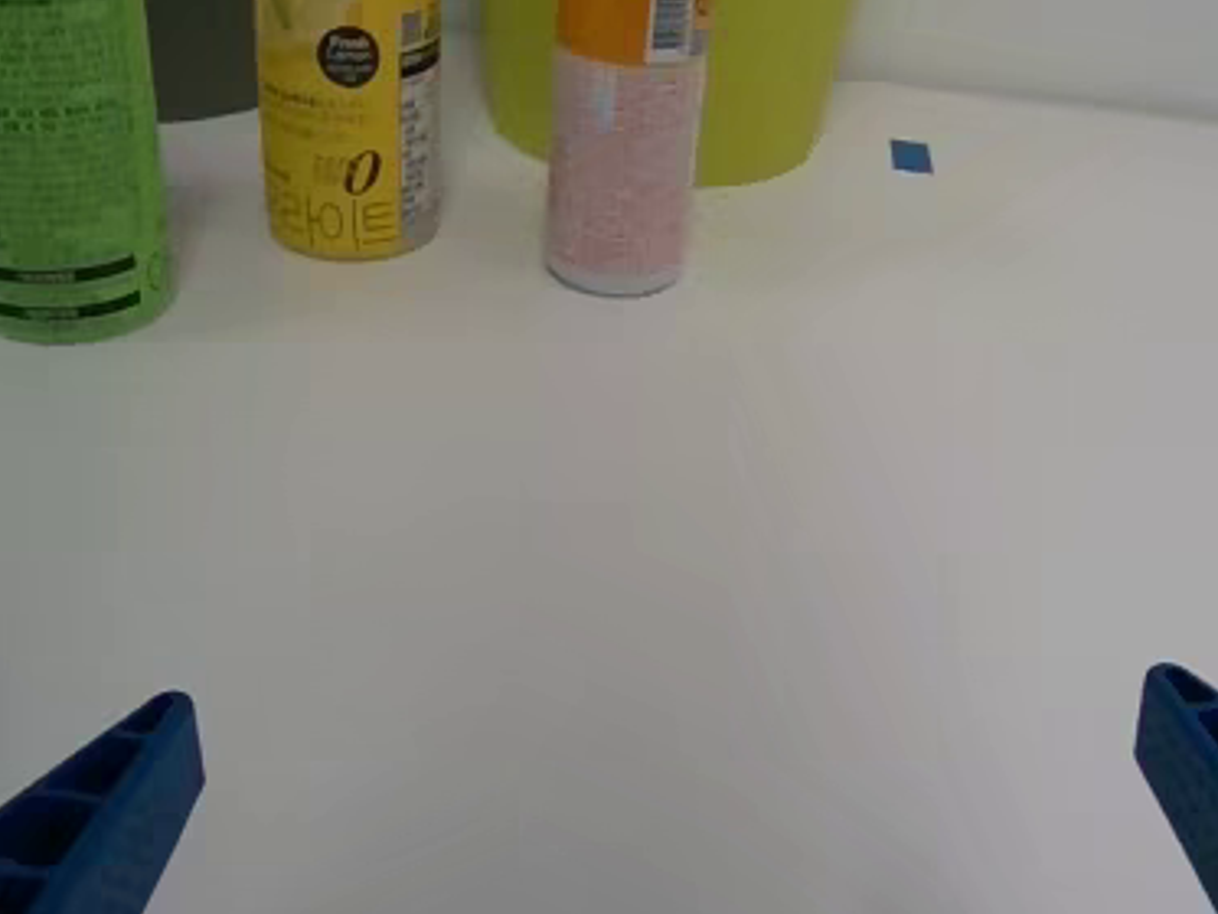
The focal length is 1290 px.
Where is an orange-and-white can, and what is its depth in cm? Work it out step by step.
Pixel: (628, 89)
Opposite edges: (554, 89), (704, 97)
Size in pixels = √((704 − 554)² + (97 − 89)²) = 150 px
Real size ≈ 5.1 cm
Distance = focal length × real size / size in pixels = 1290 × 5.1 / 150 = 43.9 cm
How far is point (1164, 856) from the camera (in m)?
0.282
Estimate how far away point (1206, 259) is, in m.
0.549
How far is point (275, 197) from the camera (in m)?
0.466
